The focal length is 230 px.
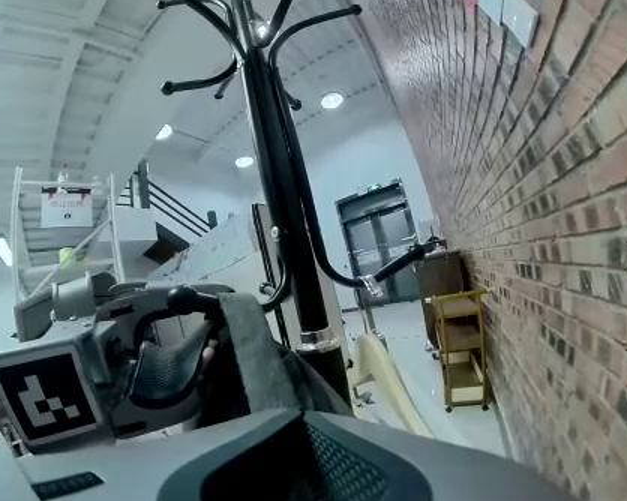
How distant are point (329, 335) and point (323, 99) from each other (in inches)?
218.88

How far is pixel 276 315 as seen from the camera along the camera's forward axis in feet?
5.539

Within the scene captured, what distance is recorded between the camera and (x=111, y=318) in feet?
0.390

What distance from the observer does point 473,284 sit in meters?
1.590

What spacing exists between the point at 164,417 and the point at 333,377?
0.527 ft

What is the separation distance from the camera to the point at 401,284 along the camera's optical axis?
188.12 inches

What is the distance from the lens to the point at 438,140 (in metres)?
1.571

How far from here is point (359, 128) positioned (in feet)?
16.569

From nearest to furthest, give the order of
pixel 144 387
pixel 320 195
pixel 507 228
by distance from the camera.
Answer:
pixel 144 387, pixel 507 228, pixel 320 195

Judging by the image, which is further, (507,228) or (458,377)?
(458,377)

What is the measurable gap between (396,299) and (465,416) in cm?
393.7

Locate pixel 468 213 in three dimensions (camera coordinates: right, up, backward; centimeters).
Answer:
(99.1, 27.2, -132.6)

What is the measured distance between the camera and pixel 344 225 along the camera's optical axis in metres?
5.451

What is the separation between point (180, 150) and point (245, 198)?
1.959m

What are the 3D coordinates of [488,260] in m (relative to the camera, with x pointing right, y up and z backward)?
(0.944, -0.014, -1.065)

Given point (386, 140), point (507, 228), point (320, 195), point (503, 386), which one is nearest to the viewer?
point (507, 228)

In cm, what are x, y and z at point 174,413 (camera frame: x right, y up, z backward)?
(-9.1, -10.0, -10.6)

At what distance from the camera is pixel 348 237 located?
5.412m

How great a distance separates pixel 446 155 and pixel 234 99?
4383 millimetres

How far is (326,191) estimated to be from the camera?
552.8cm

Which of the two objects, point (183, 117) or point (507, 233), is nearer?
point (507, 233)

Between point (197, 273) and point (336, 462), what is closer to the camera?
point (336, 462)

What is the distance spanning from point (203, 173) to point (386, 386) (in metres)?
5.882
